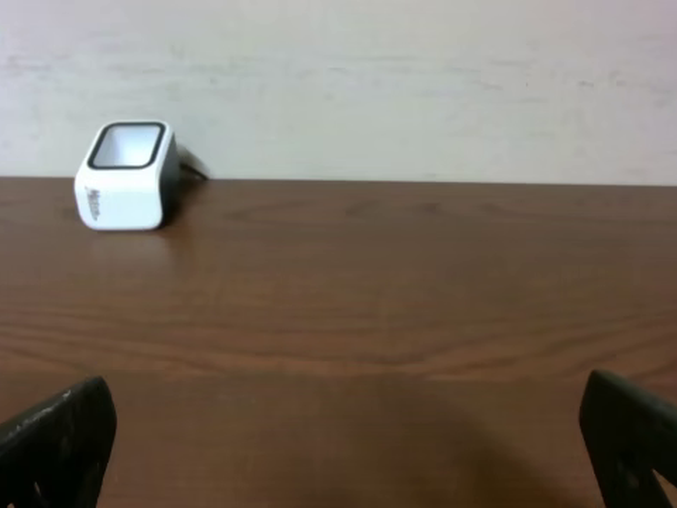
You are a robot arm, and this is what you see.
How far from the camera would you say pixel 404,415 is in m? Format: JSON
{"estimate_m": 0.286}
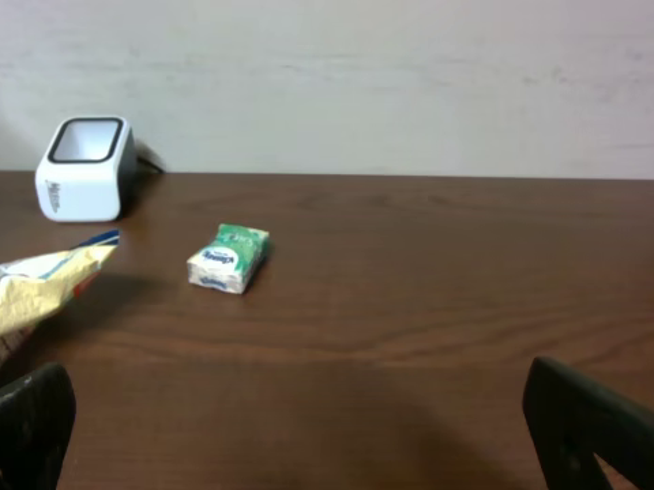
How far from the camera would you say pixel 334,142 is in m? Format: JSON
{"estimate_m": 0.578}
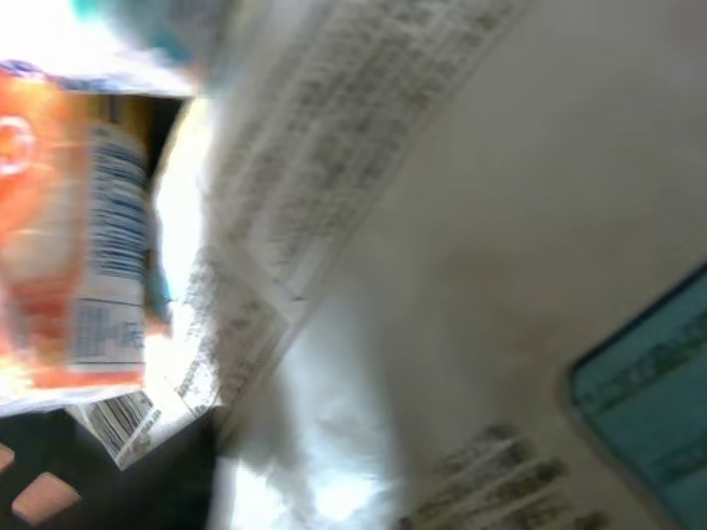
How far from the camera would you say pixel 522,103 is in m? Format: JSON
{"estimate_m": 0.060}
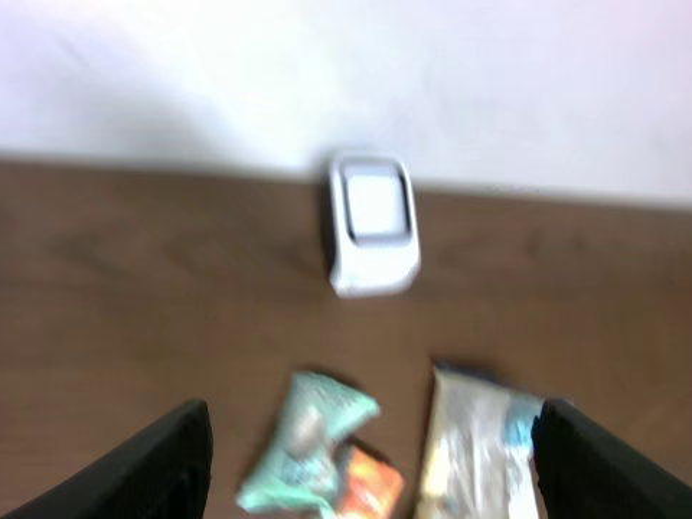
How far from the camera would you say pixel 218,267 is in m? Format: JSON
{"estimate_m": 0.476}
